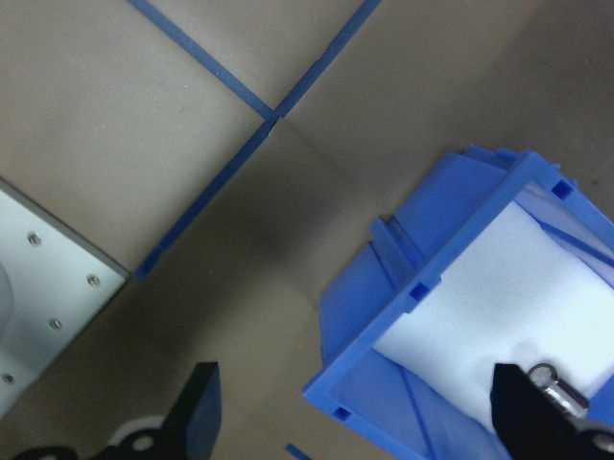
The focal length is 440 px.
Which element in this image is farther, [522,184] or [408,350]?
[408,350]

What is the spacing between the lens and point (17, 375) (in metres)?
0.39

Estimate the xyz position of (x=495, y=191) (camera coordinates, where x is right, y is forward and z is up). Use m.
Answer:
(0.102, 0.245, 0.022)

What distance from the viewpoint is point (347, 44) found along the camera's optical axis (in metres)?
0.35

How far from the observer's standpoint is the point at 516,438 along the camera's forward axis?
0.398 feet

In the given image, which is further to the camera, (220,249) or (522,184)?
(220,249)

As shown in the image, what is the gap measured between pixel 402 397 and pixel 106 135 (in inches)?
12.33

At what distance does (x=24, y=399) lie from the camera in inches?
16.54

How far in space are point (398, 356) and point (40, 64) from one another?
1.248ft

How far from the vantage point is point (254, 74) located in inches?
13.84

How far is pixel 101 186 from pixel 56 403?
0.22 m

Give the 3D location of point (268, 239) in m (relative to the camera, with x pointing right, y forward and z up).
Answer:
(-0.038, 0.389, -0.008)

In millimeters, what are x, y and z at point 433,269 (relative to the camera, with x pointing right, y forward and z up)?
(69, 249, -22)

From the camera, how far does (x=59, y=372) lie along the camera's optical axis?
1.362ft

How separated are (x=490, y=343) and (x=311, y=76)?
0.28 m

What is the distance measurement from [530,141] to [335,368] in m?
0.26

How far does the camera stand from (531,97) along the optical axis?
1.201 feet

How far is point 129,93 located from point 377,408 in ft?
0.99

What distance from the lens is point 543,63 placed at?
1.178 ft

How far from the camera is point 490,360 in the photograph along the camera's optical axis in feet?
1.32

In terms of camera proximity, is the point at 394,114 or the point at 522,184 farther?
the point at 394,114
